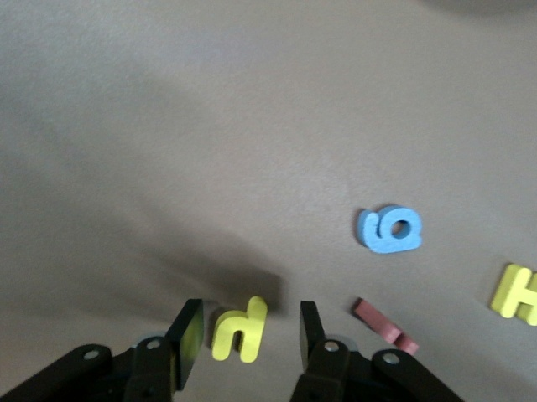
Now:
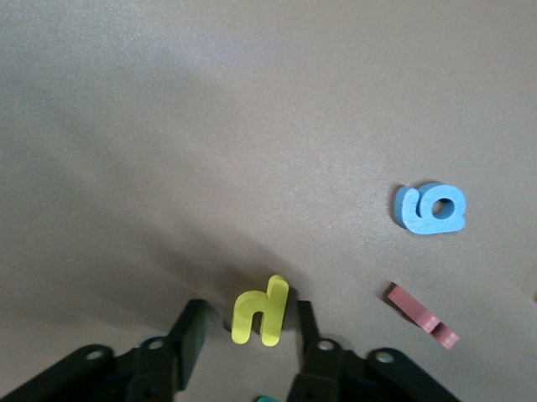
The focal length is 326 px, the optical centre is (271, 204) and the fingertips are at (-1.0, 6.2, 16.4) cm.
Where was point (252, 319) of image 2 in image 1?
[232, 337]
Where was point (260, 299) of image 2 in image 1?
[240, 318]
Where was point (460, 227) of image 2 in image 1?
[417, 245]
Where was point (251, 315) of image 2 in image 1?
[231, 333]
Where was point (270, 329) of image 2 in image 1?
[249, 347]
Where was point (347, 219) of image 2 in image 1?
[315, 242]
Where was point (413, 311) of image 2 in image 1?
[377, 323]
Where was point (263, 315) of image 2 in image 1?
[243, 333]
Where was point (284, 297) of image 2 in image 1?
[263, 316]
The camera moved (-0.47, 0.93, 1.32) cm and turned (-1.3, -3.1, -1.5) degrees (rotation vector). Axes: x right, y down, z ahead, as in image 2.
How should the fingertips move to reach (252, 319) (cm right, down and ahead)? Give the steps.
In image 1: (232, 337)
Lens distortion: small
Without the rotation = (232, 337) rotated by (1.3, 3.1, 1.5) degrees = (247, 327)
Shift in y = 327 - 319 = 8 px, too small to triangulate
Depth ≈ 15.8 cm
Right of the camera = (x - centre x) * depth / focal length = (252 - 271) * 15.8 / 326 = -0.9 cm
Down from the camera = (y - centre y) * depth / focal length = (319 - 204) * 15.8 / 326 = 5.6 cm
Offset = (right, down, depth) - fingertips = (-0.9, 5.6, 15.8) - (-1.0, 6.2, 16.4) = (0.1, -0.6, -0.6) cm
Would closing now pinch that exact spot? yes
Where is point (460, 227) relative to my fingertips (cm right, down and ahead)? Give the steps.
In image 1: (417, 245)
Lens distortion: small
Without the rotation = (417, 245) rotated by (1.3, 3.1, 1.5) degrees = (437, 243)
Shift in x = 437 - 460 = -23 px
Pixels from centre = 437 - 271 = 166 px
Depth = (focal length * move right - pixels from centre * move ahead) / shift = (326 * (-0.47) - 166 * 1.32) / (-23) = (-153.22 - 219.12) / (-23) = -372.34 / (-23) = 16.2 cm
Right of the camera = (x - centre x) * depth / focal length = (460 - 271) * 16.2 / 326 = 9.4 cm
Down from the camera = (y - centre y) * depth / focal length = (227 - 204) * 16.2 / 326 = 1.1 cm
Offset = (right, down, depth) - fingertips = (9.4, 1.1, 16.2) - (-1.0, 6.2, 16.4) = (10.4, -5.1, -0.2) cm
Would closing now pinch that exact spot? no
